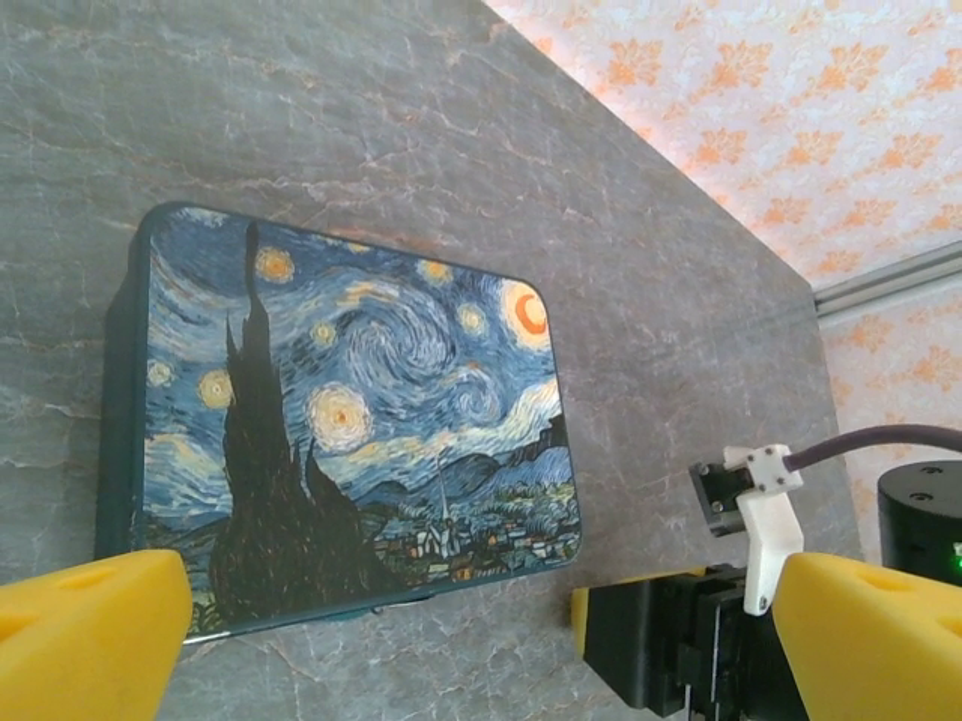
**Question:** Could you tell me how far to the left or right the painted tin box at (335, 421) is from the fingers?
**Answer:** 5 centimetres to the left

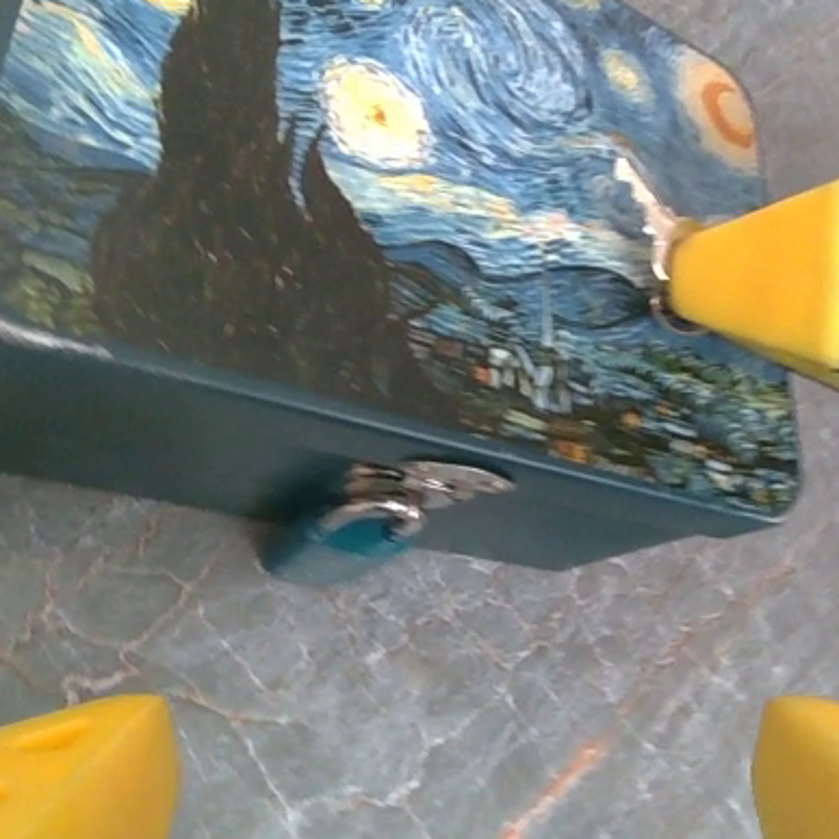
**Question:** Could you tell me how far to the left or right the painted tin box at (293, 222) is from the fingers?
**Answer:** 3 centimetres to the left

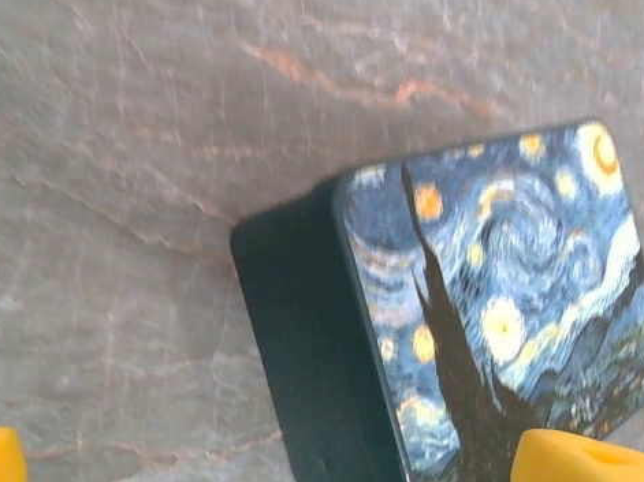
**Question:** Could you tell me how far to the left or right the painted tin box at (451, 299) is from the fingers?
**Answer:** 6 centimetres to the right

